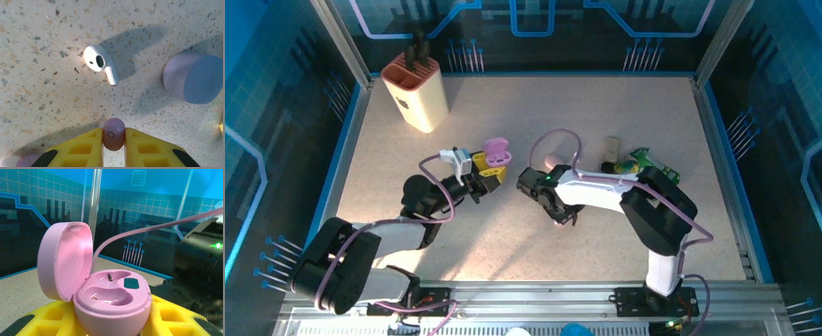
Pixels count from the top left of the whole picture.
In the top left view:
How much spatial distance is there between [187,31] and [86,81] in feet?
0.309

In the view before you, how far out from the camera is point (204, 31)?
0.123 metres

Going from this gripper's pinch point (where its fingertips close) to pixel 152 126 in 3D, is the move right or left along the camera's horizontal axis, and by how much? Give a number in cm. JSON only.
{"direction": "right", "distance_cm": 3.9}

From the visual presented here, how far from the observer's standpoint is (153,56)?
10.6 cm

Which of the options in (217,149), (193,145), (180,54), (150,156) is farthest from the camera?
(217,149)

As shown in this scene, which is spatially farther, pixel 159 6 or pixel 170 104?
pixel 170 104

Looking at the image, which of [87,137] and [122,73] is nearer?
[87,137]

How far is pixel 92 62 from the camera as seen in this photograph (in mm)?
73

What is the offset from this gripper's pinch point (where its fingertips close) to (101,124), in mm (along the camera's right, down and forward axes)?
(-10, -4, 12)

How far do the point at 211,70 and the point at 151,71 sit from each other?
0.144 feet

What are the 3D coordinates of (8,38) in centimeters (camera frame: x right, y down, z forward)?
(-4.9, -2.2, 6.4)

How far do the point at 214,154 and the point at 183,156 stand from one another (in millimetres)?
256

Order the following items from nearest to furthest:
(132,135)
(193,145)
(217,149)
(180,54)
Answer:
1. (132,135)
2. (180,54)
3. (193,145)
4. (217,149)

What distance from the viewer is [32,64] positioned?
7.2 cm

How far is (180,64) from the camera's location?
0.100 meters

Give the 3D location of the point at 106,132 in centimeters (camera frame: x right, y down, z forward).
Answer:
(-0.4, 3.0, 8.4)

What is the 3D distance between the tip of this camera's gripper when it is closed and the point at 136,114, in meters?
0.034

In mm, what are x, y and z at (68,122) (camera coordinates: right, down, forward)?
(-29, 25, 92)

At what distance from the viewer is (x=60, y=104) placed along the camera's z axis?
0.085m

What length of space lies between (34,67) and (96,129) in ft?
0.168

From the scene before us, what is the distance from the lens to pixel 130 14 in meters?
0.087

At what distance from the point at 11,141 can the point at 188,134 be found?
187 millimetres

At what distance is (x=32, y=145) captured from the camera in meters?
0.086

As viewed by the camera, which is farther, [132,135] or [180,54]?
[180,54]

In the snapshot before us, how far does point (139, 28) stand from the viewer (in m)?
0.093

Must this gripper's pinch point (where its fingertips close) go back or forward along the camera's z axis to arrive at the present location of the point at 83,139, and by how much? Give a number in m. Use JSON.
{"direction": "back", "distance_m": 0.019}

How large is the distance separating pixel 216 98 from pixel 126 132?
6.28 inches
